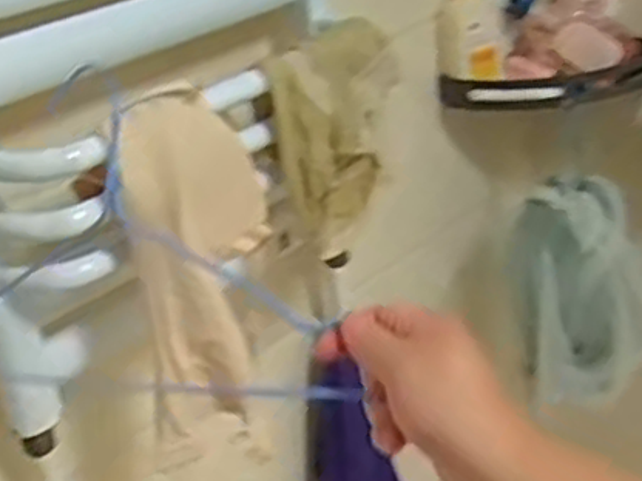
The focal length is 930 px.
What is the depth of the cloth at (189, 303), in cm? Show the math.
Opposite edges: (151, 92), (199, 456)
Physical size ≈ 29.7 cm
Size in the image = √((199 - 151)² + (456 - 92)²) = 367 px
Distance from the camera = focal length × physical size / size in the image = 930 × 29.7 / 367 = 75.3 cm
